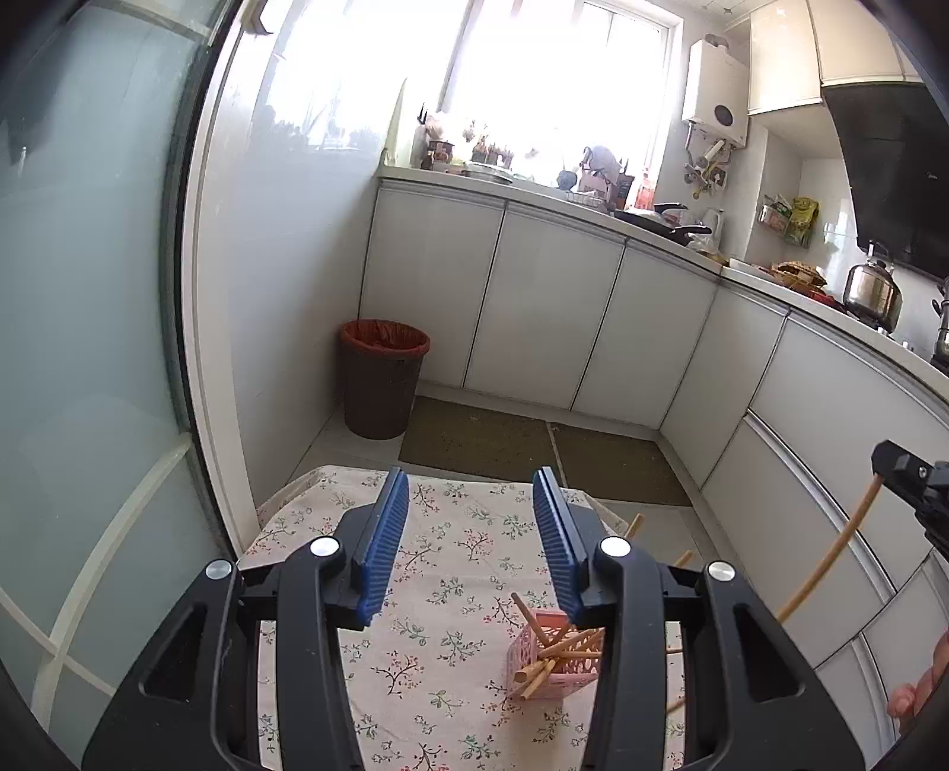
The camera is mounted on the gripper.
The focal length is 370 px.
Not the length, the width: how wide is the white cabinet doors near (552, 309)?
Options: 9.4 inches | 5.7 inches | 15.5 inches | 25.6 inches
15.5 inches
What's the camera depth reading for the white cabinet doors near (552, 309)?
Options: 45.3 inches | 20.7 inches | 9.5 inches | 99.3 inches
45.3 inches
